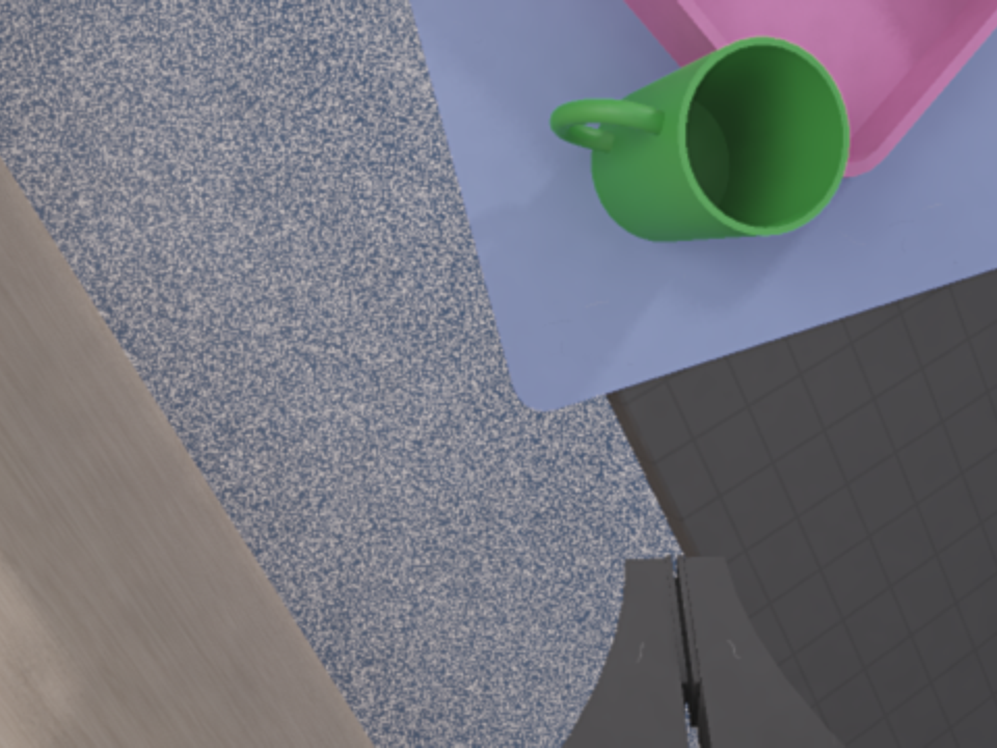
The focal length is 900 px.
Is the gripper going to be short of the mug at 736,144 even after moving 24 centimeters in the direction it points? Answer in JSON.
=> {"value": true}
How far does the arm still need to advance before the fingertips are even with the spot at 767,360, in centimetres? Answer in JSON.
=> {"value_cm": 31.4}
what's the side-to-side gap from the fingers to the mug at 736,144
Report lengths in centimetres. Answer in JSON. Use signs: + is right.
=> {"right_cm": 6.8}
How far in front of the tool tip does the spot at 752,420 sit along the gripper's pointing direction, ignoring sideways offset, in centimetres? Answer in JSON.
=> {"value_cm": 29.7}
